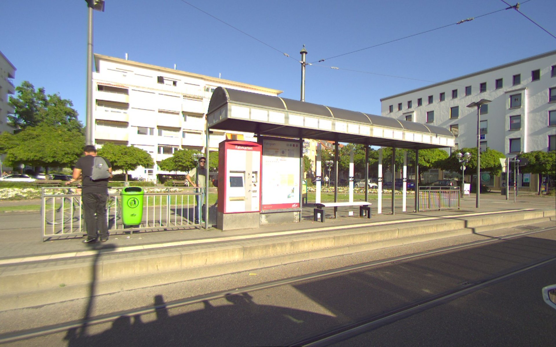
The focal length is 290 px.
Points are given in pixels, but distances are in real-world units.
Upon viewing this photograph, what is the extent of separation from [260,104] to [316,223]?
126 inches

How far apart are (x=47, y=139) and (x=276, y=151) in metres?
29.4

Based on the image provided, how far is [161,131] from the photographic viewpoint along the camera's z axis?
47.1m

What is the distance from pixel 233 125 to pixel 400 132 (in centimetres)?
467

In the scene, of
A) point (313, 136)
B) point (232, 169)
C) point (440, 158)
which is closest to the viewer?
point (232, 169)

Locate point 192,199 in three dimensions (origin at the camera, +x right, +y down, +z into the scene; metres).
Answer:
(-1.95, 0.50, 6.32)

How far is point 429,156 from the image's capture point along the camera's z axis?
3956 cm

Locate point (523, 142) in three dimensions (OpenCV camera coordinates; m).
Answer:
(33.99, -4.47, 39.82)

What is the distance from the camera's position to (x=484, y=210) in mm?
10305

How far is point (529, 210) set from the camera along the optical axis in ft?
35.8

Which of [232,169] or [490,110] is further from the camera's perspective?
[490,110]

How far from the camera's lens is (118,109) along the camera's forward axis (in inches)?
1727

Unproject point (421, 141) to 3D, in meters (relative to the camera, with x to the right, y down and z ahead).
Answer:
(4.41, -1.02, 8.92)

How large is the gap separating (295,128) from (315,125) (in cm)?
146

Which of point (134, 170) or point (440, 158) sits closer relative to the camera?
point (440, 158)

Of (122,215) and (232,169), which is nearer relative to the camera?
(122,215)

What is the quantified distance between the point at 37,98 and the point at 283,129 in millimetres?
76896

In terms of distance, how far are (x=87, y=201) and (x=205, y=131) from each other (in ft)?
8.76

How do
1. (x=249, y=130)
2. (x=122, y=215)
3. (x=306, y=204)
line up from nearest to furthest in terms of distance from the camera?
(x=122, y=215) < (x=249, y=130) < (x=306, y=204)

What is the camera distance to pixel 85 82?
543 cm

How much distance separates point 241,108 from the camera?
18.1 ft

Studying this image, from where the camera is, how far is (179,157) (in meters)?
33.5

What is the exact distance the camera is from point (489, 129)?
142 ft
